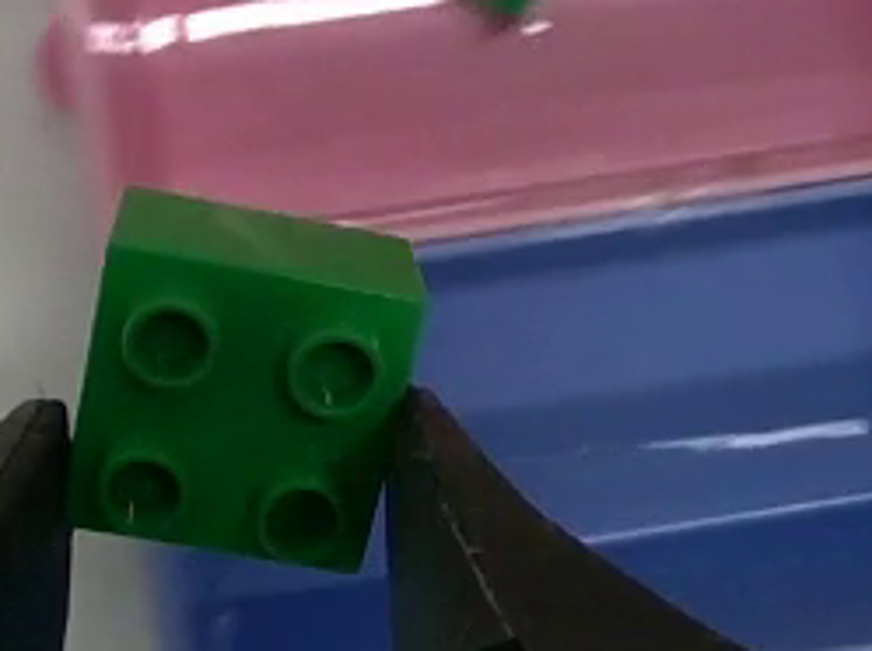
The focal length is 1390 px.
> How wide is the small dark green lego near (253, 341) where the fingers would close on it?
3.2 cm
